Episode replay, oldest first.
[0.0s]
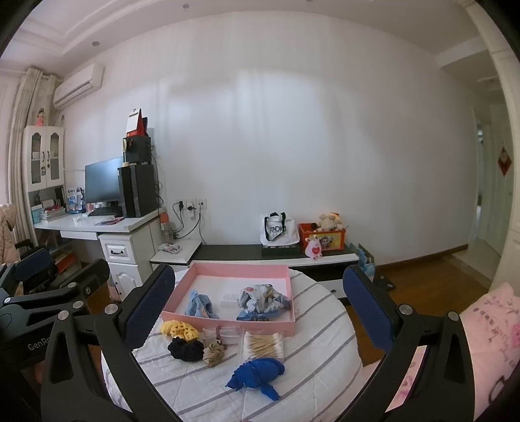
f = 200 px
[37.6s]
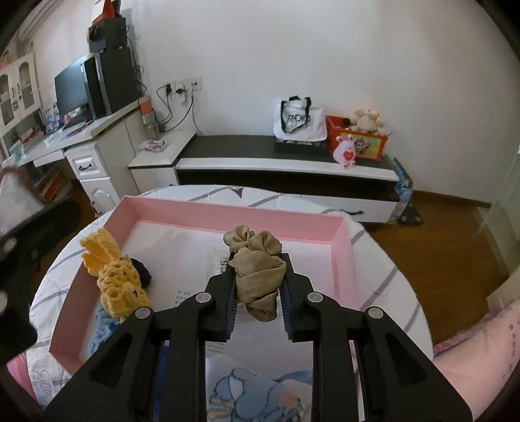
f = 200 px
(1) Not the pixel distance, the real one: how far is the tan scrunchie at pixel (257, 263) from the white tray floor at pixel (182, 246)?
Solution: 16 centimeters
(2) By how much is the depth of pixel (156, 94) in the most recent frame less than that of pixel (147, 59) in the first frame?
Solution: 31 centimeters
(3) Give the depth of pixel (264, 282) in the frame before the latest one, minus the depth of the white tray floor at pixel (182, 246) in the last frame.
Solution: 32 centimeters
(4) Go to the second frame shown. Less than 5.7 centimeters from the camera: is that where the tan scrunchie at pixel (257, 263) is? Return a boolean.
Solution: false
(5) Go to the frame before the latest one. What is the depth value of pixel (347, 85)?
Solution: 137 centimeters
